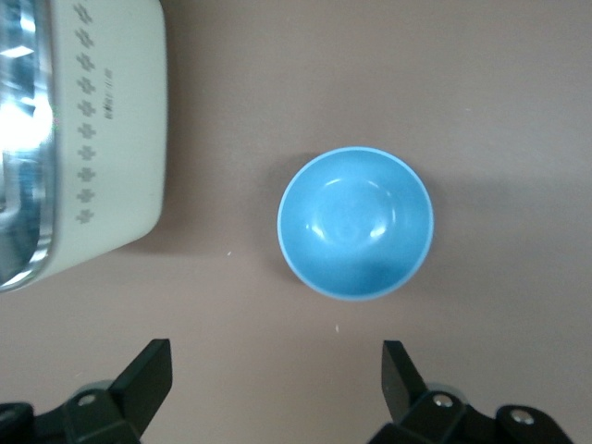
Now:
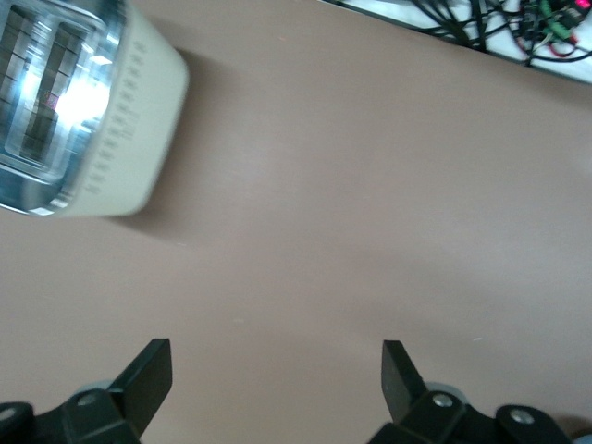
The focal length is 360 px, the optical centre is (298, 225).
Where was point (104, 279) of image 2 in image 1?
[141, 330]
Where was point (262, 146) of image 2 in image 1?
[297, 85]
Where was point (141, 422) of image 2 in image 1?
on the gripper
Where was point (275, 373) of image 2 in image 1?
hidden
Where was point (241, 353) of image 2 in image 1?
[351, 366]
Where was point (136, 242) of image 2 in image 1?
[167, 270]
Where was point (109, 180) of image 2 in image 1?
[108, 195]
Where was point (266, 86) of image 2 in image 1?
out of view
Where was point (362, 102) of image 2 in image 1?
out of view
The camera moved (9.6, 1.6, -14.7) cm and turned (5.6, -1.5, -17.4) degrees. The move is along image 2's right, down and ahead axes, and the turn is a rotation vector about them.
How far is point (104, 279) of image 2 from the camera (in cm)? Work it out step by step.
Match in image 1: (141, 330)
Lens distortion: small
Corrected for the turn = (141, 330) rotated by (-5.6, 1.5, 17.4) degrees = (118, 315)
Shift in y = 315 - 279 = 36 px
Pixels from centre = 315 - 225 = 90 px
Depth = (focal length × move down - pixels from centre × move ahead) / shift = (360 × 1.6 - 90 × (-14.7)) / 36 = (576 - (-1323)) / 36 = 1899 / 36 = 52.8 cm
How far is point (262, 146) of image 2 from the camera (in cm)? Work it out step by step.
Match in image 1: (297, 85)
Lens distortion: small
Corrected for the turn = (297, 85) rotated by (-5.6, 1.5, 17.4) degrees = (342, 131)
Shift in x = 342 - 262 = 80 px
Pixels from centre = 342 - 298 = 44 px
Depth = (focal length × move right - pixels from centre × move ahead) / shift = (360 × 9.6 - 44 × (-14.7)) / 80 = (3456 - (-646.8)) / 80 = 4102.8 / 80 = 51.3 cm
